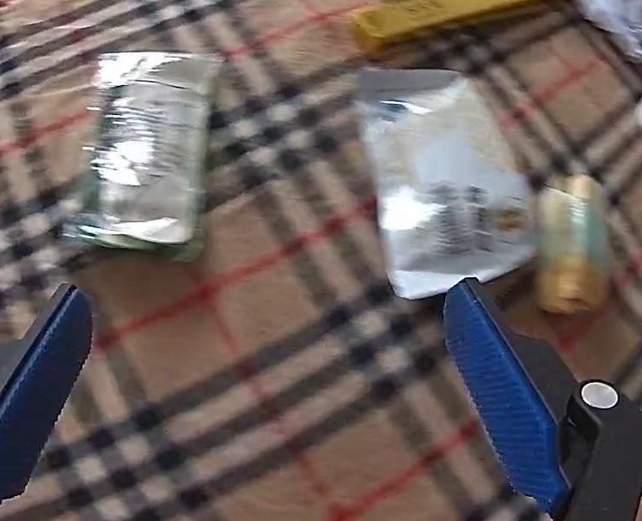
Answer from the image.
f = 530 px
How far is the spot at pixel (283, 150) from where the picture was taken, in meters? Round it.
That's 0.19 meters.
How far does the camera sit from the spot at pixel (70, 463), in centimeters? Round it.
Close to 14 centimeters.
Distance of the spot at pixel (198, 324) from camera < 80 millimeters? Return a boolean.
False
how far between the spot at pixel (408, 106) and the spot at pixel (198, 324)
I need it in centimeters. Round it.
Around 11 centimeters, point to point.
